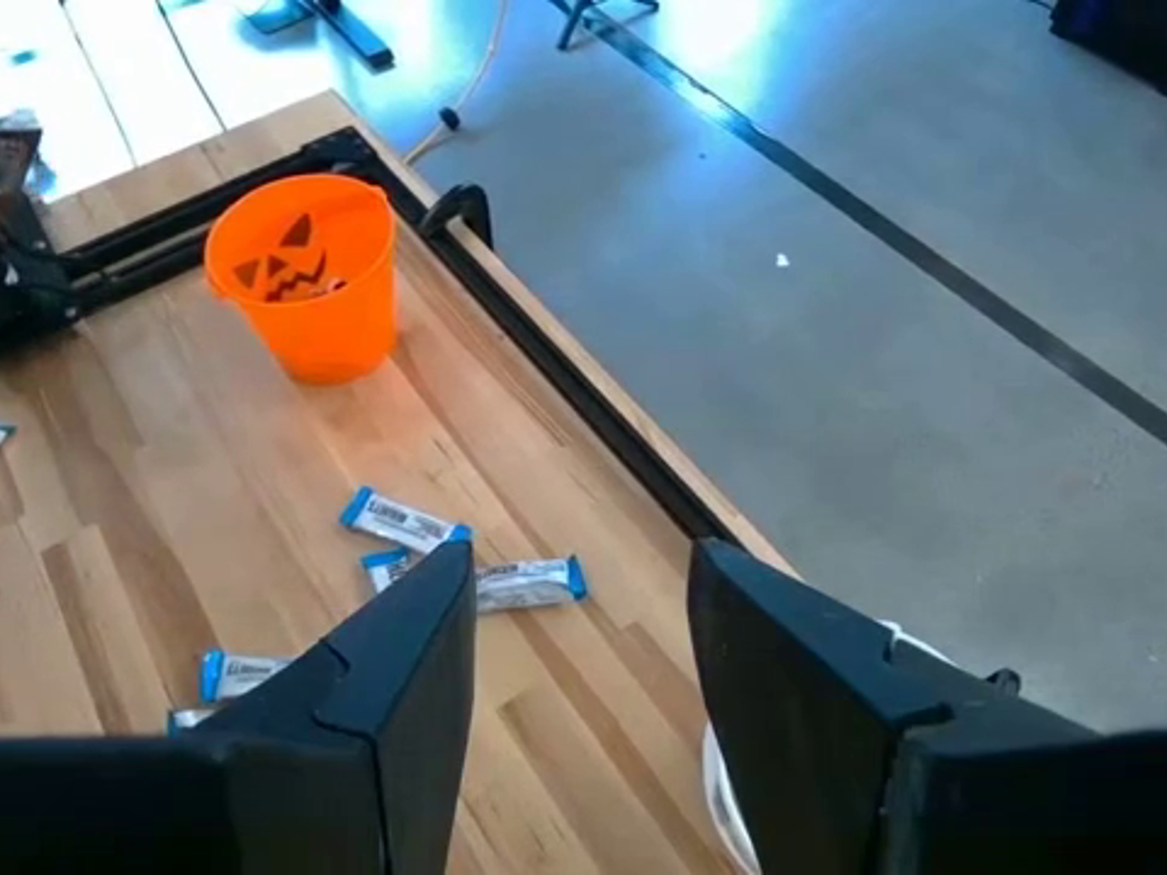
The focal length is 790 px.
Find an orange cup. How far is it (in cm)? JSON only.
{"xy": [300, 241], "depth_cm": 68.4}
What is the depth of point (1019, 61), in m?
2.360
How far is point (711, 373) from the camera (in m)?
1.753
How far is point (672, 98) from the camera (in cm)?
232.9
